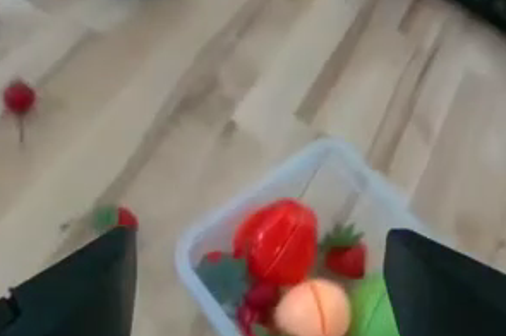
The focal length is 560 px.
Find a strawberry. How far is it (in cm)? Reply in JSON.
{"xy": [342, 246], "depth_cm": 42.3}
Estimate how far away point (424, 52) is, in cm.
59.7
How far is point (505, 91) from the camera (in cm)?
60.2
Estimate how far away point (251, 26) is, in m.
0.545
